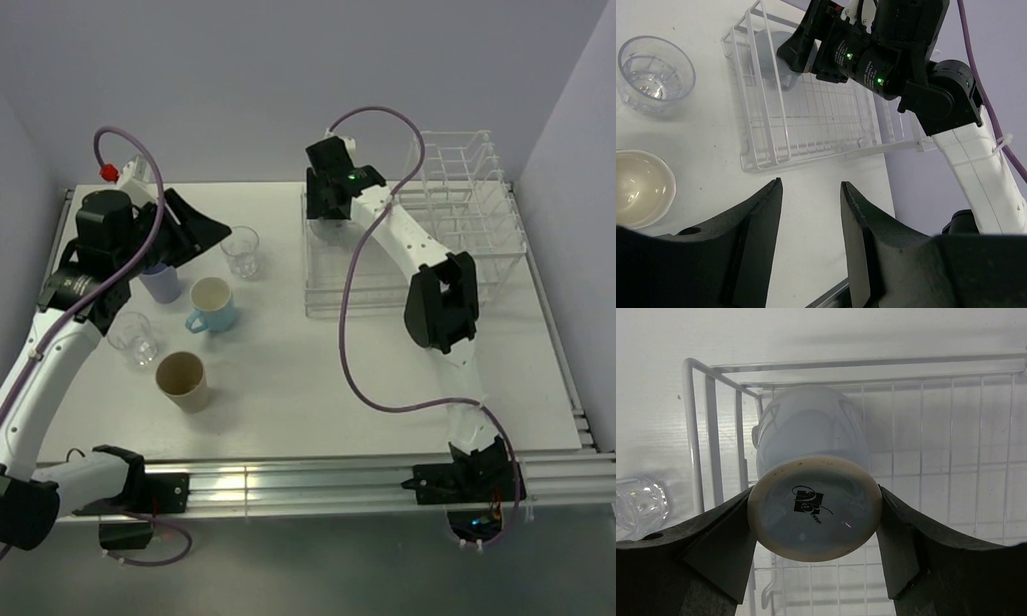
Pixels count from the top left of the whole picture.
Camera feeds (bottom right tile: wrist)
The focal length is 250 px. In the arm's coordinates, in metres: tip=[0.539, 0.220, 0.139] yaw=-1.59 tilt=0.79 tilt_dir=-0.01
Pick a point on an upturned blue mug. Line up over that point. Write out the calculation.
Upturned blue mug: at (809, 437)
Spot straight below the gripper: (817, 492)
Offset right in the image ≈ -0.005 m
Offset up in the image ≈ 0.032 m
Image right, in the arm's axes = (cos(yaw), sin(yaw)) = (cos(-1.59), sin(-1.59)) = (-0.019, -1.000)
Image up, in the arm's axes = (-sin(yaw), cos(yaw)) = (1.000, -0.019)
Move = offset right * image right + offset up * image up = -0.005 * (-0.019, -1.000) + 0.032 * (1.000, -0.019) = (0.032, 0.004) m
New position = tip + move = (0.539, 0.220) + (0.032, 0.004) = (0.571, 0.224) m
Distance to move = sqrt(0.032^2 + 0.004^2) = 0.032 m
Lined up to begin with (within 0.02 m)? 0.032 >= 0.02, so no
